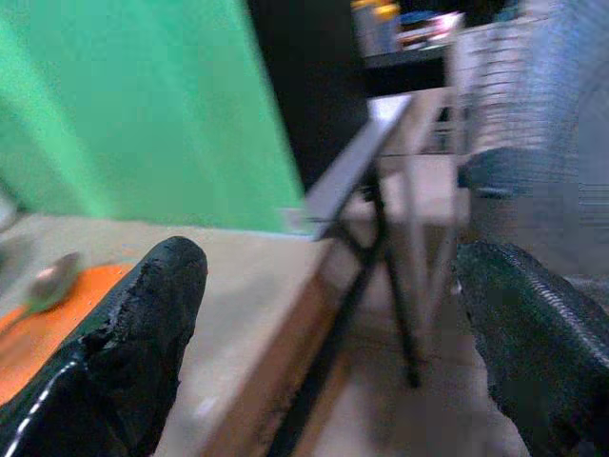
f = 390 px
* **camera depth of the spoon near (48,282):** 13.8 inches
* **camera depth of the spot at pixel (517,14):** 11.7 inches
* **camera depth of the spot at pixel (261,365):** 10.6 inches
* **camera depth of the spot at pixel (271,378):** 11.9 inches
